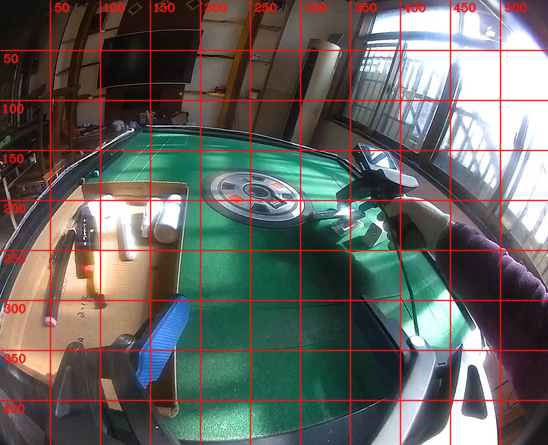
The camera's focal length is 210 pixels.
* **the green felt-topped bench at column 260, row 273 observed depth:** 260 mm
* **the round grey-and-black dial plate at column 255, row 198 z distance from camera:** 397 mm
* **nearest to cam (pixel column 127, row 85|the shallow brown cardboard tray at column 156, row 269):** the shallow brown cardboard tray at column 156, row 269
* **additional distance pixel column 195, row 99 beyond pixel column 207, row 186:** 1575 mm
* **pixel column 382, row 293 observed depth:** 286 mm
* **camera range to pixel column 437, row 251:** 212 mm
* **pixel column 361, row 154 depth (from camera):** 327 mm
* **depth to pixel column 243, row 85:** 1889 mm
